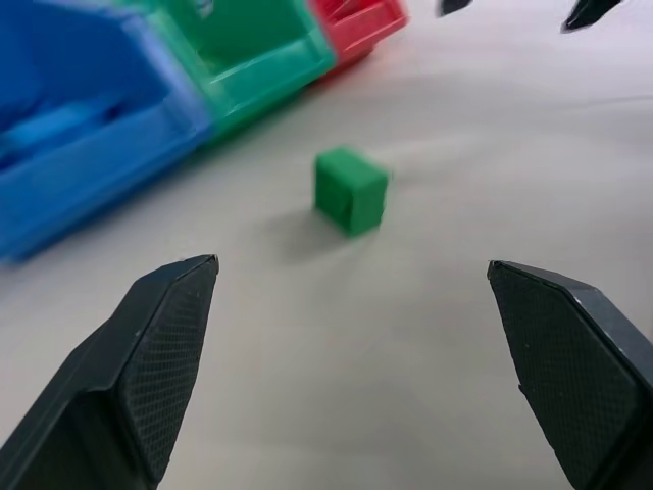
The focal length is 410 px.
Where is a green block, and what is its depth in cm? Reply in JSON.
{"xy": [349, 190], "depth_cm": 16.9}
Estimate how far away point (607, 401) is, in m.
0.061
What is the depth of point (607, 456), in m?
0.062
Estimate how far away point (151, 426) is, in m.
0.064
